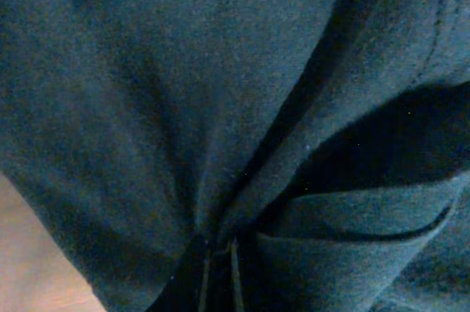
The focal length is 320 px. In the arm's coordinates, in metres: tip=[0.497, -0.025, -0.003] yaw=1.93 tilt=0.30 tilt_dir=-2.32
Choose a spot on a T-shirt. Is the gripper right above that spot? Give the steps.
T-shirt: pixel (251, 118)
Going straight down, the gripper lands at: (221, 250)
Offset right in the picture ≈ 0.008 m
Offset up in the picture ≈ 0.040 m
Picture right, in the arm's axes = (cos(yaw), sin(yaw)) = (cos(1.93), sin(1.93)) = (-0.352, 0.936)
Picture up, in the arm's axes = (-sin(yaw), cos(yaw)) = (-0.936, -0.352)
Move = offset right × picture right + offset up × picture up = 0.008 × (-0.352, 0.936) + 0.040 × (-0.936, -0.352) = (-0.040, -0.007) m
Target = tip + move = (0.497, -0.025) + (-0.040, -0.007) = (0.457, -0.032) m
Distance to move = √((-0.040)² + (-0.007)²) = 0.041 m
Lined up (within 0.02 m)? 0.041 ≥ 0.02, so no
